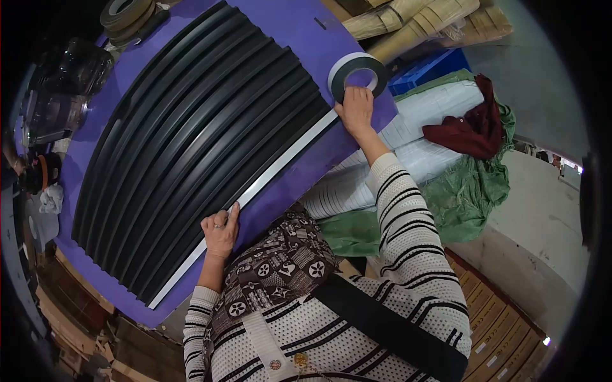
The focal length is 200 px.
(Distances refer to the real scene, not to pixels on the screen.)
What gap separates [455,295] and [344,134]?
15.40 inches

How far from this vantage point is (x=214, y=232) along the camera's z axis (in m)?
0.394

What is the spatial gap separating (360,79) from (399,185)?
259 mm

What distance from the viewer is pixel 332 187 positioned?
918mm

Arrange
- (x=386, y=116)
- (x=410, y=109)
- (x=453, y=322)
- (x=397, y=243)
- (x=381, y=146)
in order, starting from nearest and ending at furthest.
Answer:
(x=453, y=322), (x=397, y=243), (x=381, y=146), (x=386, y=116), (x=410, y=109)

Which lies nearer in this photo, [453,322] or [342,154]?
[453,322]

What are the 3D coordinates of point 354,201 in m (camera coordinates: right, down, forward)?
(0.264, 0.000, 0.860)

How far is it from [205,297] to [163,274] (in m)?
0.214

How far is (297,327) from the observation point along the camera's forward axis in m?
0.186

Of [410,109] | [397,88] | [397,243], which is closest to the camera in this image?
[397,243]

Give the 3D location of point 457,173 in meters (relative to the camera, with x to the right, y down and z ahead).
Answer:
(0.628, -0.109, 0.564)

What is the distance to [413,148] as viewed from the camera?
2.203 feet

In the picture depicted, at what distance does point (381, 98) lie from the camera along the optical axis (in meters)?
0.412

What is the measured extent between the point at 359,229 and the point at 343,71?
752 millimetres

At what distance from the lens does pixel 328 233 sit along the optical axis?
1.022 m

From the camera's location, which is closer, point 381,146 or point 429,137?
point 381,146

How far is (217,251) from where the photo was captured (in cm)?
41.0

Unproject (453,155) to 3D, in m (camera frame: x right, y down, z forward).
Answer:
(0.628, -0.184, 0.580)

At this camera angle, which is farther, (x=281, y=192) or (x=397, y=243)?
(x=281, y=192)

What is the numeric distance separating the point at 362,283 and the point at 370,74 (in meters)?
0.417

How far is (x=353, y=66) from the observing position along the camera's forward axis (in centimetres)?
29.6

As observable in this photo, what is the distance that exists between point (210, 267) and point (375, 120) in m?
0.514

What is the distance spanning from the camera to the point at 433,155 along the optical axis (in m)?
0.627
